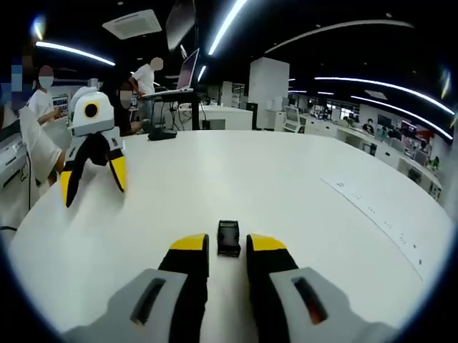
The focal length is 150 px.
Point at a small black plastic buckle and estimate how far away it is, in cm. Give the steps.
Pixel: (228, 238)
Edges: (217, 238), (239, 238)
Size in pixels = 239 - 217 = 22 px
Physical size ≈ 1.9 cm
Depth = focal length · physical size / size in pixels = 150 · 1.9 / 22 = 13.0 cm
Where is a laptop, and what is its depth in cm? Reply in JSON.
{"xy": [189, 71], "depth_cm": 68.3}
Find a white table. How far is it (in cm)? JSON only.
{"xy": [286, 179], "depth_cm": 24.7}
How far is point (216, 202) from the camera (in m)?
0.18
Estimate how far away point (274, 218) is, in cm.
16.0
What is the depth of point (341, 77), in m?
2.99
